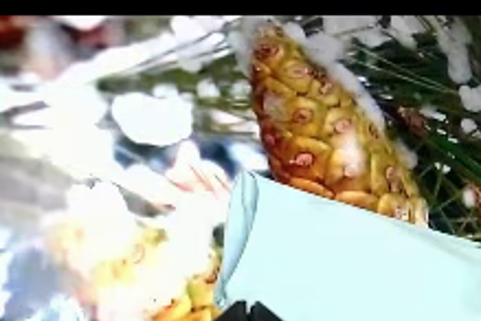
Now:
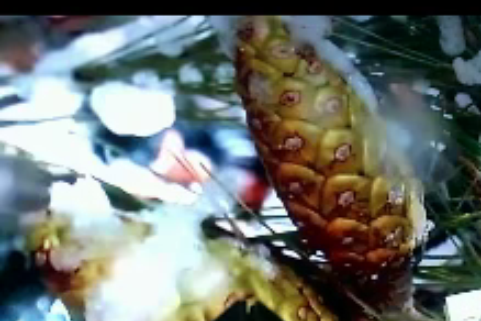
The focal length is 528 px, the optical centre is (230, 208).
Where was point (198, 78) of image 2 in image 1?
[215, 93]
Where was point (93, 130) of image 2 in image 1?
[113, 138]
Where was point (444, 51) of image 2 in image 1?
[451, 79]
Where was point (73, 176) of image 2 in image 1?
[93, 181]
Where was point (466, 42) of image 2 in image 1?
[472, 71]
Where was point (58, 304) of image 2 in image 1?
[72, 302]
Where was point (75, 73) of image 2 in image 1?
[99, 84]
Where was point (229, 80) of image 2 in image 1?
[244, 96]
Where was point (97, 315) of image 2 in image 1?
[110, 315]
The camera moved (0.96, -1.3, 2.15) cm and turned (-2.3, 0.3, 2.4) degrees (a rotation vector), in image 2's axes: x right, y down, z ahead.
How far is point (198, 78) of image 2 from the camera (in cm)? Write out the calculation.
In image 1: (215, 93)
Lens distortion: small
With the camera's turn undone = (215, 93) rotated by (2.3, -0.3, -2.4) degrees = (207, 71)
Shift in x = 207 - 198 = 9 px, too small to triangulate
Depth ≈ 61.4 cm
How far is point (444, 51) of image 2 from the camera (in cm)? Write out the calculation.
In image 1: (451, 79)
Lens distortion: small
With the camera's turn undone = (451, 79) rotated by (2.3, -0.3, -2.4) degrees = (444, 47)
Shift in y = 47 - 51 = -4 px, too small to triangulate
Depth ≈ 73.6 cm
